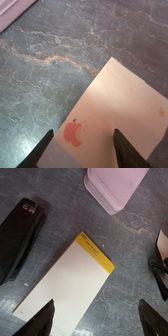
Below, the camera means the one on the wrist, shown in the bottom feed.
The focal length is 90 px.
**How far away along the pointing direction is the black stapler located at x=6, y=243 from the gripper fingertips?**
approx. 1.2 in

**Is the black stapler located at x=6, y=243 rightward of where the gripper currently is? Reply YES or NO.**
NO

